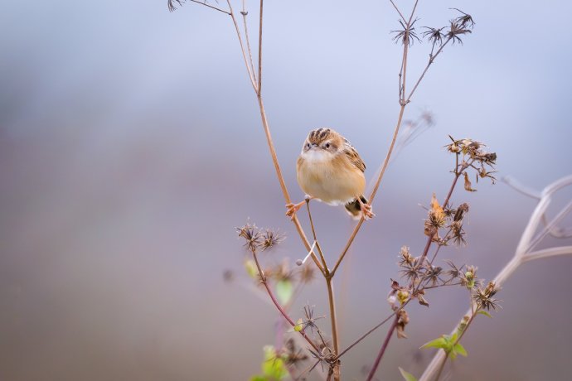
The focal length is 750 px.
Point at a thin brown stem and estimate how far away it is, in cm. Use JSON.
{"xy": [282, 179], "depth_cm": 44.0}
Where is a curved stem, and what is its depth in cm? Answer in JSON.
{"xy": [277, 302], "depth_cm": 44.8}
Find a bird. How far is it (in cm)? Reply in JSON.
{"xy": [332, 173], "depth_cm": 57.0}
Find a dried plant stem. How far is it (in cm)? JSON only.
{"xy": [421, 261], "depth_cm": 44.7}
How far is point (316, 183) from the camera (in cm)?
56.4
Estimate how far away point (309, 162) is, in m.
0.58
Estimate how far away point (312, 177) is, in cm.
56.7
